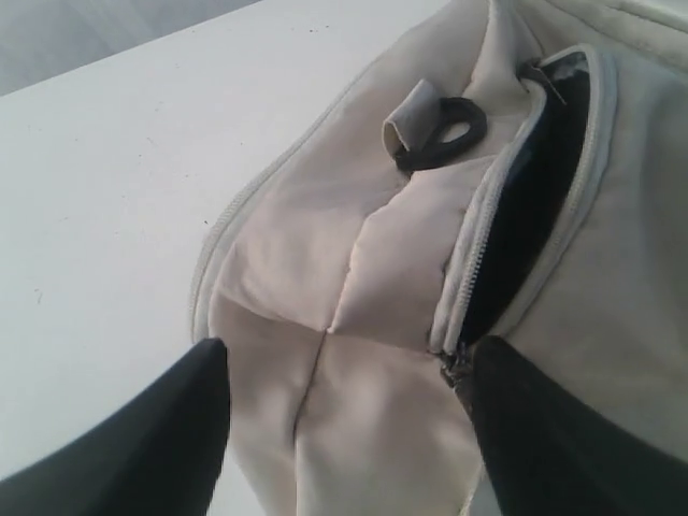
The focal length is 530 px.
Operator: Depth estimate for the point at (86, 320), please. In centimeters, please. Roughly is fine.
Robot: 42 centimeters.
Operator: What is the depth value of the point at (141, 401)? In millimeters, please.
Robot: 90 millimeters.
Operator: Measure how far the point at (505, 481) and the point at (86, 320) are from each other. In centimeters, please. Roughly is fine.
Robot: 40 centimeters.
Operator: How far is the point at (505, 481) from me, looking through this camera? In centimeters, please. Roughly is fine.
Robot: 10 centimeters.
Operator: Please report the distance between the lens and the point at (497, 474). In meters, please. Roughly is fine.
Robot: 0.10 meters.
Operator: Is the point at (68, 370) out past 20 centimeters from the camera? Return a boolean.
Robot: True
